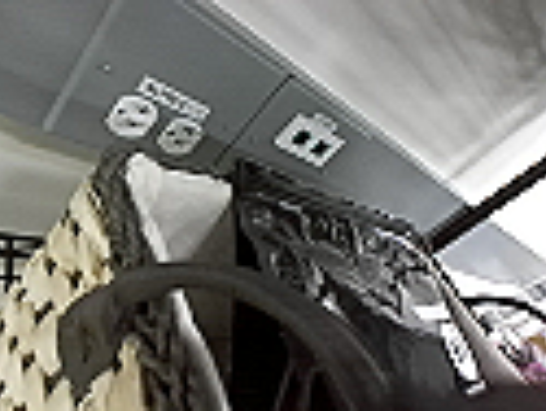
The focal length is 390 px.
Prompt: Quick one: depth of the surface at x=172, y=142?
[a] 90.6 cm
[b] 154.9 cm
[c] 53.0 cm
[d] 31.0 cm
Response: d

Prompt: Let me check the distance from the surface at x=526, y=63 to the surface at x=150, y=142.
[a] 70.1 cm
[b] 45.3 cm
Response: b

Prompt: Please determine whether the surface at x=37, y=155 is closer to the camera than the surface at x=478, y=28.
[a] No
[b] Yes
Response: b

